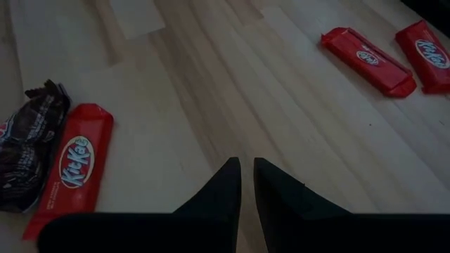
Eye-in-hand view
(1) Measured horizontally, which side edge of the photo is a longer distance from the red KitKat bar at x=427, y=55: left or right?
Solution: Left
(2) If the wrist camera were remounted upside down, on which side of the gripper would the red candy bar at x=389, y=76 show up in its photos, right or left?
Solution: Left
(3) In a left-right mirrored copy of this photo, which side shows the red candy bar at x=389, y=76, right or left?
Solution: Left
